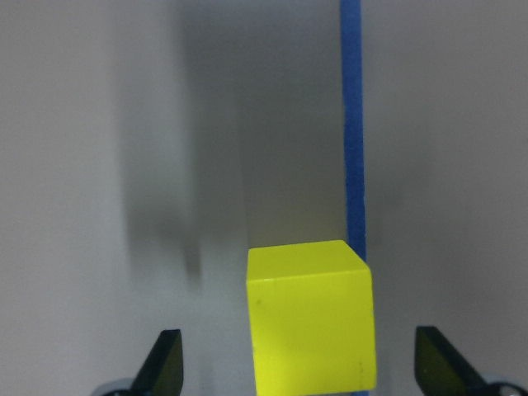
To line the gripper up with the block at pixel x=308, y=289 in its own frame, it must move 0.02 metres up.
Seen from the camera, the block at pixel x=308, y=289 lies at a depth of 0.15 metres.
